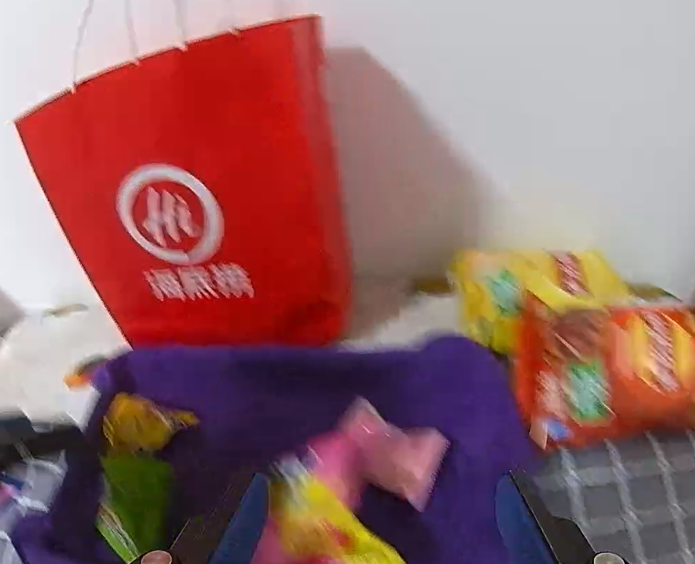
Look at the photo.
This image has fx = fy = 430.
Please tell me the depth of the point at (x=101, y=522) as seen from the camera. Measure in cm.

25.1 cm

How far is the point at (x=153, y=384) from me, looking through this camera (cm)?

34.8 cm

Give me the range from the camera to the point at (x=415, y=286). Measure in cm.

44.8 cm

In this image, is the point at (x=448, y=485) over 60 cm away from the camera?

no

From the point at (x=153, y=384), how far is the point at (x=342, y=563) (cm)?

23.3 cm

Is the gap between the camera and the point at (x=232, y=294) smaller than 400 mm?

yes

